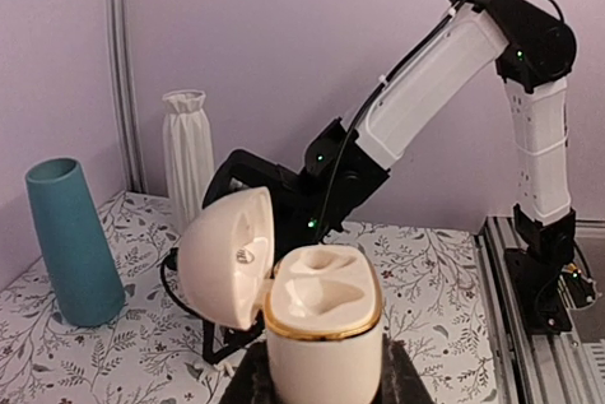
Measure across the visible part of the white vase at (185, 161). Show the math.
Physical span ≈ 7.9 cm
Edge pixels: (164, 163), (213, 160)
Span in the image = √((213 − 164)² + (163 − 160)²) = 49 px
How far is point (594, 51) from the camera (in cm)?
64.2
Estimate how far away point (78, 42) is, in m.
0.69
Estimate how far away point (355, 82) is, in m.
0.74
